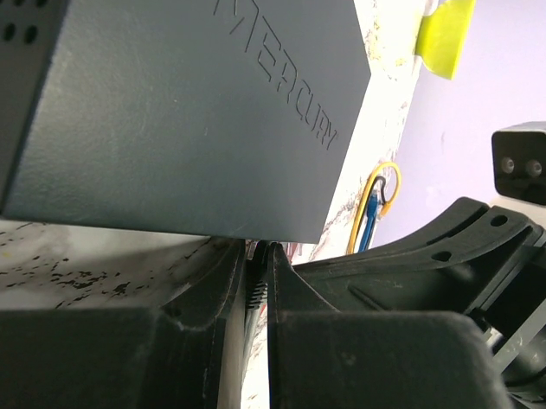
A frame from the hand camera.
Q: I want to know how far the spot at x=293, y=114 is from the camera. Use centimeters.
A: 11.1
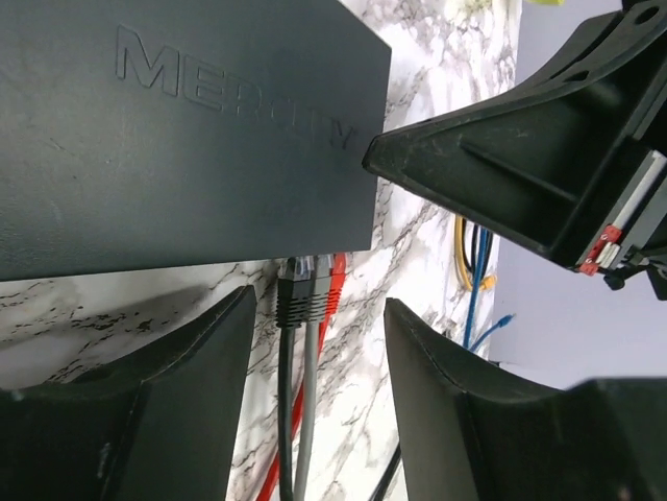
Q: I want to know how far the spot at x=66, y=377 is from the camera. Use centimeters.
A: 11.4
